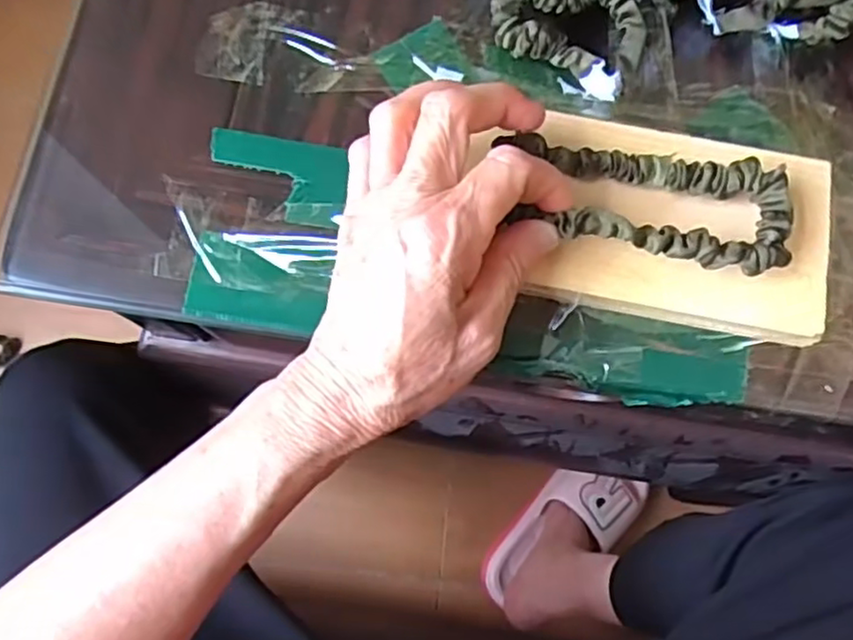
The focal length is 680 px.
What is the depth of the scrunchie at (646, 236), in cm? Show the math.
Edge pixels: (491, 146), (788, 178)
True span ~ 12.2 cm
Span in pixels = sqrt((788 - 491)**2 + (178 - 146)**2) = 299 px
Distance = focal length * true span / span in pixels = 680 * 12.2 / 299 = 27.7 cm
